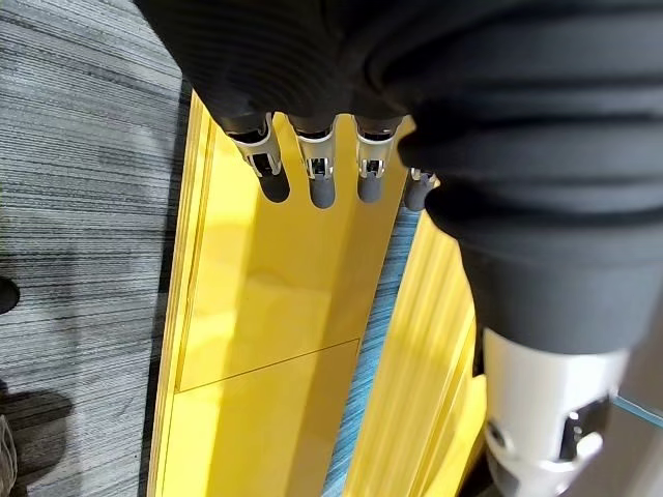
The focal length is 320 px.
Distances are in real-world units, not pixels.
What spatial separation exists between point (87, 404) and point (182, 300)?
0.953 ft

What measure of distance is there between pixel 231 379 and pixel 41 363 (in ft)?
1.001

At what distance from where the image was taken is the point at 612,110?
0.137 feet

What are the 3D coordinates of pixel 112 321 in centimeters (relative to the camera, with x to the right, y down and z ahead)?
(-41.2, 9.9, 59.2)

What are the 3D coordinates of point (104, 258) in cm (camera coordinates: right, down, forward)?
(-40.2, -1.5, 55.8)

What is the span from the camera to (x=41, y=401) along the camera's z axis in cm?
54.4

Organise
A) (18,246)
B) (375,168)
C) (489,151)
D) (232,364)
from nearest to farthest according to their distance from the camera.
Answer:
(489,151), (375,168), (18,246), (232,364)

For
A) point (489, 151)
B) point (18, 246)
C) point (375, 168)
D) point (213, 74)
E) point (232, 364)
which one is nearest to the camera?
point (489, 151)

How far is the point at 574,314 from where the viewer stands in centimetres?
5.5

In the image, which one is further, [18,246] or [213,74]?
[18,246]

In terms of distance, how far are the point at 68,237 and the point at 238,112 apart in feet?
1.926

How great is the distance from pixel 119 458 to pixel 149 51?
0.773m

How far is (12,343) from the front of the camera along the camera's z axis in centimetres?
49.9

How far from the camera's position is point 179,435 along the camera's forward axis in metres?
0.603

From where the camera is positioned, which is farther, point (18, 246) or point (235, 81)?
point (18, 246)

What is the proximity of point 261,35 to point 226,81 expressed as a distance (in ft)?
0.063

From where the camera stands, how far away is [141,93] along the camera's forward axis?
1.759ft

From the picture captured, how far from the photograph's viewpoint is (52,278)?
1.691 ft

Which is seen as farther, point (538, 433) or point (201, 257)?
point (201, 257)

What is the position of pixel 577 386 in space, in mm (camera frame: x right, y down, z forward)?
(45, 23, 62)

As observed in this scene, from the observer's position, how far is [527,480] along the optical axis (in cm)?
7.3

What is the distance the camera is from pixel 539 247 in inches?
2.02

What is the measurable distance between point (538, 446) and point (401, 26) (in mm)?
84
